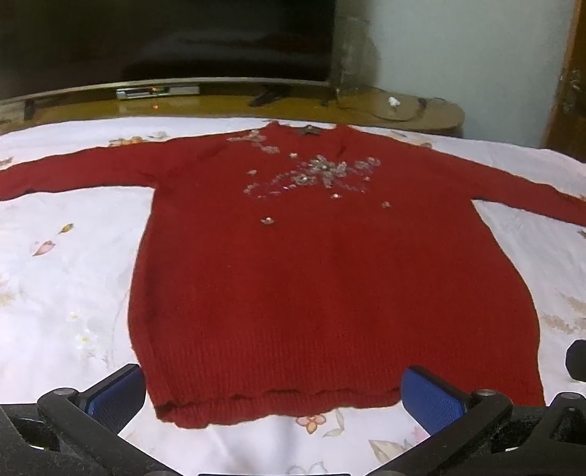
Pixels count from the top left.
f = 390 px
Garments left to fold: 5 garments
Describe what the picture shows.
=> A red knit sweater with floral decoration on its chest lies spread out on a white floral cloth, with a dark screen on a stand behind it and gripper fingers at the bottom edge.
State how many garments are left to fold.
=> There are 5 garments left to fold.
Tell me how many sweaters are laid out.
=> One sweater
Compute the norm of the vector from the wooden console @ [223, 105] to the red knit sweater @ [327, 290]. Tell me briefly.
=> approx 85.0 centimetres
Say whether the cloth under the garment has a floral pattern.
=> Yes, the cloth under the garment has a floral pattern.
